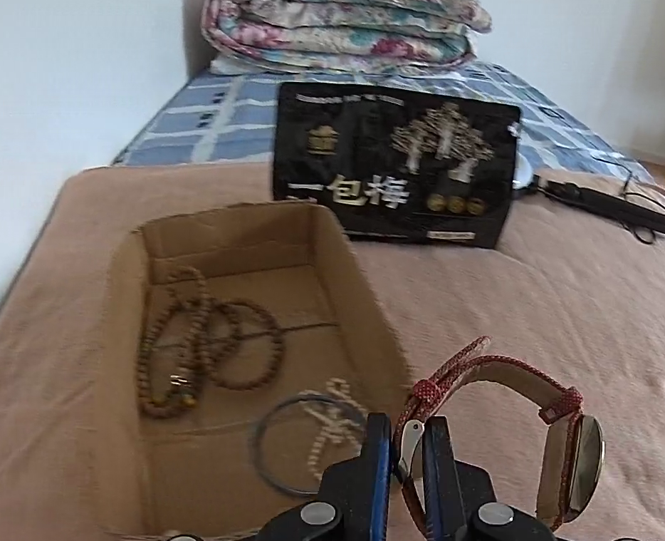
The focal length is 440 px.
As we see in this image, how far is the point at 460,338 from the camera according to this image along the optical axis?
336mm

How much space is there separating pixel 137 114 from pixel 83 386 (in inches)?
24.39

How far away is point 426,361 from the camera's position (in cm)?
31.6

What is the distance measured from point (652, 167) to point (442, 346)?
6.870 ft

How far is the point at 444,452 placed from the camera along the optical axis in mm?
92

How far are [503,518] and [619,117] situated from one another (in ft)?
7.051

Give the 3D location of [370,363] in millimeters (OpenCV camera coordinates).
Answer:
(24, 60, 280)

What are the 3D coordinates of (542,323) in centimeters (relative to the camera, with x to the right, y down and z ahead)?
(18.3, 4.4, 35.2)

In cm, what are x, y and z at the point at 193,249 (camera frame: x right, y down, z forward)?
(-12.1, -1.9, 36.8)

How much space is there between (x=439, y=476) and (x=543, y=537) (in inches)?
1.09

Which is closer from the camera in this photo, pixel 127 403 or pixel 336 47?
pixel 127 403

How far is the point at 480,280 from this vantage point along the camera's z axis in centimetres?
39.6

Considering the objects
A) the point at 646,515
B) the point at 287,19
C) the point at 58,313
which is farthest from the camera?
the point at 287,19

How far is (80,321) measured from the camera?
33.6 centimetres

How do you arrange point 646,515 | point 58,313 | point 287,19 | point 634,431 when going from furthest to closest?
point 287,19
point 58,313
point 634,431
point 646,515

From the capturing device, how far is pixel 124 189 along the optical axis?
0.500 metres

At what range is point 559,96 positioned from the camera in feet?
5.198

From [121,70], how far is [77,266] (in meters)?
0.428

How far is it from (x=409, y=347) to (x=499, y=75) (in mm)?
1298

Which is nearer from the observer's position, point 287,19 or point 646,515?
point 646,515

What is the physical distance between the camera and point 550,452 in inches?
4.20

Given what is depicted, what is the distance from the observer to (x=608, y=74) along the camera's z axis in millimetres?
1500

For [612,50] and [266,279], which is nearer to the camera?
[266,279]
